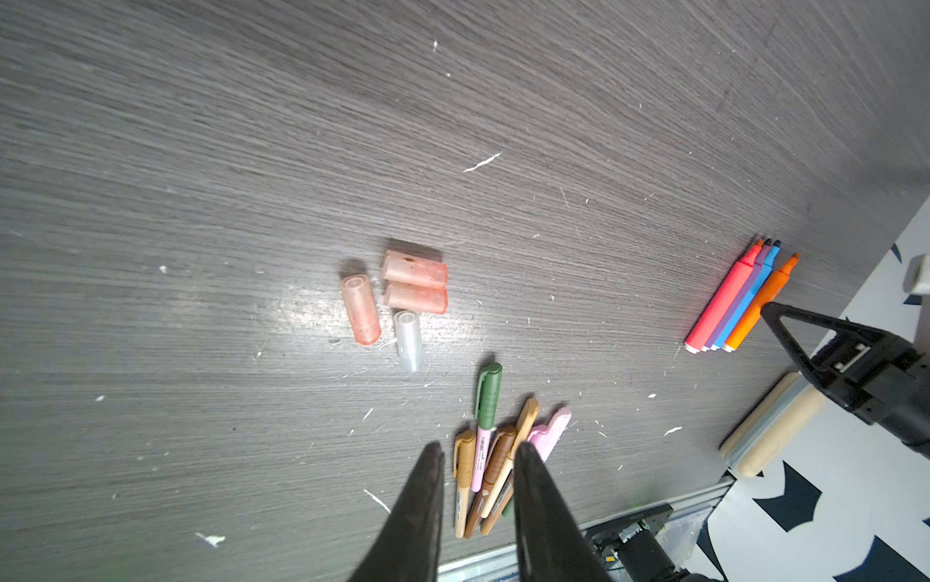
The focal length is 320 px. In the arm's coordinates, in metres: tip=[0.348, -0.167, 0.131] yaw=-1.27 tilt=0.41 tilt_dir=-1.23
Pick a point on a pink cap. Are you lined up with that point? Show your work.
Pink cap: at (353, 285)
Spot straight below the gripper: (397, 292)
Error right in the image ≈ -0.022 m
Error up in the image ≈ 0.006 m
Image right, in the arm's axes = (cos(yaw), sin(yaw)) = (cos(-1.27), sin(-1.27)) = (0.296, -0.955)
Image up, in the arm's axes = (-sin(yaw), cos(yaw)) = (0.955, 0.296)
Move = error right × image right + error up × image up = -0.022 × (0.296, -0.955) + 0.006 × (0.955, 0.296) = (-0.001, 0.023) m
New position = tip + move = (0.348, -0.167) + (-0.001, 0.023) = (0.347, -0.144) m
Distance to move = √((-0.001)² + 0.023²) = 0.023 m
Lined up (within 0.02 m)? 0.023 ≥ 0.02, so no
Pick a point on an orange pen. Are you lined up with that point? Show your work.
Orange pen: at (780, 277)
Spot straight below the gripper: (397, 292)
Error right in the image ≈ 0.405 m
Error up in the image ≈ -0.066 m (measured parallel to the ground, though from here the point appears above the landing spot)
Image right, in the arm's axes = (cos(yaw), sin(yaw)) = (cos(-1.27), sin(-1.27)) = (0.296, -0.955)
Image up, in the arm's axes = (-sin(yaw), cos(yaw)) = (0.955, 0.296)
Move = error right × image right + error up × image up = 0.405 × (0.296, -0.955) + (-0.066) × (0.955, 0.296) = (0.057, -0.406) m
New position = tip + move = (0.348, -0.167) + (0.057, -0.406) = (0.405, -0.573) m
Distance to move = √(0.057² + (-0.406)²) = 0.410 m
Lined up (within 0.02 m)? 0.410 ≥ 0.02, so no
